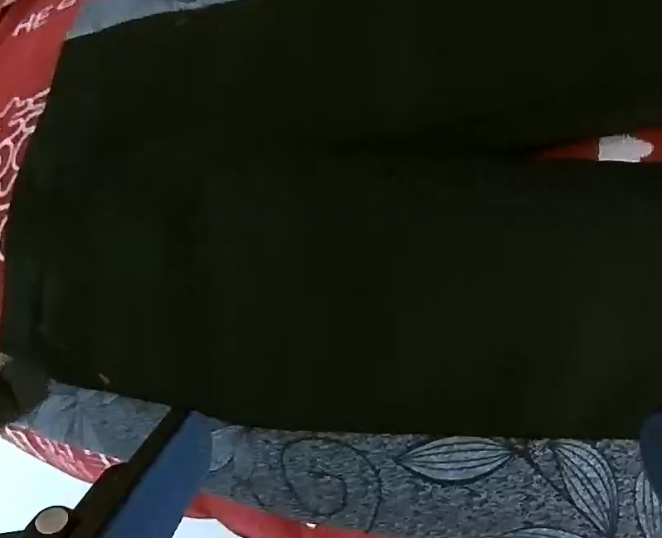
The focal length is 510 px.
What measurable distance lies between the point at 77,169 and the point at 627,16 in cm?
34.7

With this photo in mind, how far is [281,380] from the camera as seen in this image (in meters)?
0.228

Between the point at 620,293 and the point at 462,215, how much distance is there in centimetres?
6.9

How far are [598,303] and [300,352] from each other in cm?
12.6

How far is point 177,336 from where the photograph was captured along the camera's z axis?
10.20 inches

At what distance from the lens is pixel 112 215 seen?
0.970 ft

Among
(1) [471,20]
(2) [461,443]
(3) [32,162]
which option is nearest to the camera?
(2) [461,443]

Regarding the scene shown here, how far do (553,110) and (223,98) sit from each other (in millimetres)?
185

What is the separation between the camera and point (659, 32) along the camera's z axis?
0.606 feet

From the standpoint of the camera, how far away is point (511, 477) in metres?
0.181

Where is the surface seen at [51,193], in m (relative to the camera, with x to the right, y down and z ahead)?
(-0.205, -0.052, 0.329)

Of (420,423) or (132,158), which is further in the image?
(132,158)

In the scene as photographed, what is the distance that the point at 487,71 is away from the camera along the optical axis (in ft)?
0.712

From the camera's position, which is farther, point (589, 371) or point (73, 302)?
point (73, 302)

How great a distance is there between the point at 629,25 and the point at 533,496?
21.8 centimetres

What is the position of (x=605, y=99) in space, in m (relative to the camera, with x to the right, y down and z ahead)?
(0.116, -0.075, 0.190)

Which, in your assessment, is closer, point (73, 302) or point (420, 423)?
point (420, 423)

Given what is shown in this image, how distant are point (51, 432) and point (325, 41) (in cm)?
30.2

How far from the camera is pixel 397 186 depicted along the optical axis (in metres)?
0.211

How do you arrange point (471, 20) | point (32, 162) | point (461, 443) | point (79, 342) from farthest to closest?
point (32, 162) → point (79, 342) → point (471, 20) → point (461, 443)

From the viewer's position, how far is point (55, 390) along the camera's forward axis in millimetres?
304

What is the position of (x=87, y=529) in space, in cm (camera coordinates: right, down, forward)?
(-4.5, 4.4, 7.4)

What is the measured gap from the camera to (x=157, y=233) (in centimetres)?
27.6
